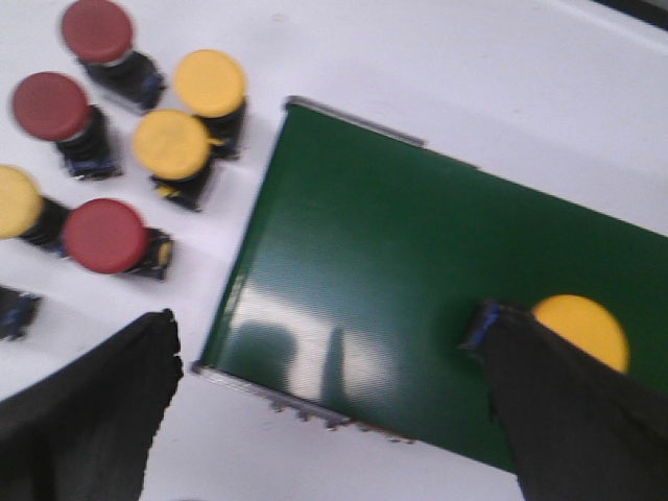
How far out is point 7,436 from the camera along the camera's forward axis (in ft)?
0.20

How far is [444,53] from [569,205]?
153 millimetres

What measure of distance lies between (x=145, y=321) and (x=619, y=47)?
42.0 centimetres

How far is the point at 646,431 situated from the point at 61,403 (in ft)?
0.26

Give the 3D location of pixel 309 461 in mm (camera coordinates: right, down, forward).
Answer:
(-15, 140, 308)

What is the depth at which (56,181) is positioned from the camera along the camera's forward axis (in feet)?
1.06

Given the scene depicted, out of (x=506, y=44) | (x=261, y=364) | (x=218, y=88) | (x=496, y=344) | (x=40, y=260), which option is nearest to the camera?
(x=496, y=344)

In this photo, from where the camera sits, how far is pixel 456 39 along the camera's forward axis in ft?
1.24

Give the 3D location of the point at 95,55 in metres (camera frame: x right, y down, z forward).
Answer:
(-0.124, -0.089, 0.267)

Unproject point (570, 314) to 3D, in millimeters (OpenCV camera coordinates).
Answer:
(107, 40, 235)

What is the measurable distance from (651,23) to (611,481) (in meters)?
0.44

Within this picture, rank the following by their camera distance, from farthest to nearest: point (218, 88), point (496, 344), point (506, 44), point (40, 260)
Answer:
point (506, 44) > point (40, 260) > point (218, 88) > point (496, 344)

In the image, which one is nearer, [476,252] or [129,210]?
[129,210]

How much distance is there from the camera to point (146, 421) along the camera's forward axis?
10.2 cm

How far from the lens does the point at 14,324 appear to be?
282mm

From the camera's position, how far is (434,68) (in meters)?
0.37

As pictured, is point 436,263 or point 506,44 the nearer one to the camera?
point 436,263

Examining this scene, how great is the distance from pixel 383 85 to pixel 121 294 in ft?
0.73

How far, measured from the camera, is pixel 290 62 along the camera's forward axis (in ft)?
1.18

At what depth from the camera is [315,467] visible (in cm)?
30.8

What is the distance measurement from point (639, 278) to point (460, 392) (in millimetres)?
120

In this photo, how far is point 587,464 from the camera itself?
79 millimetres

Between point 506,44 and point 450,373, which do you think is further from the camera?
point 506,44
